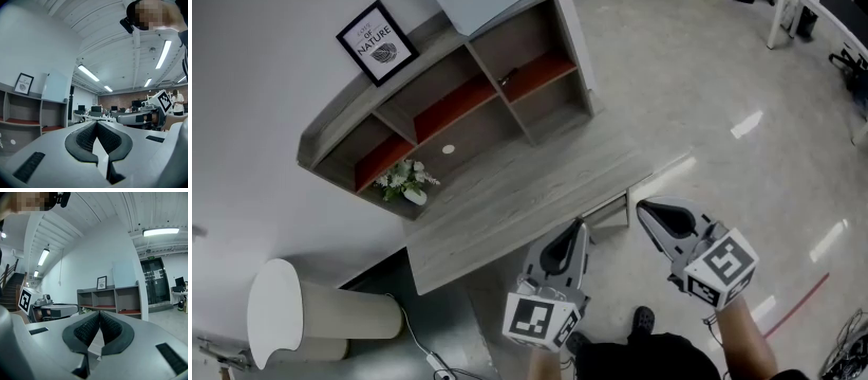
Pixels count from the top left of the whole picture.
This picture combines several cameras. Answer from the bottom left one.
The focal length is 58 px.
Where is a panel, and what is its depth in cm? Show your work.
Location: (124, 273)
Opposite edges: (112, 275), (135, 271)
Apparent size = sqrt((135 - 112)^2 + (275 - 271)^2) = 23 px
Real size: about 25.4 cm
Distance from the camera = focal length * real size / apparent size = 58 * 25.4 / 23 = 64.1 cm
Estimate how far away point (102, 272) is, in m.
0.884
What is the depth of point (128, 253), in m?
0.718
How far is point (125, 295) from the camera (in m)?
0.685
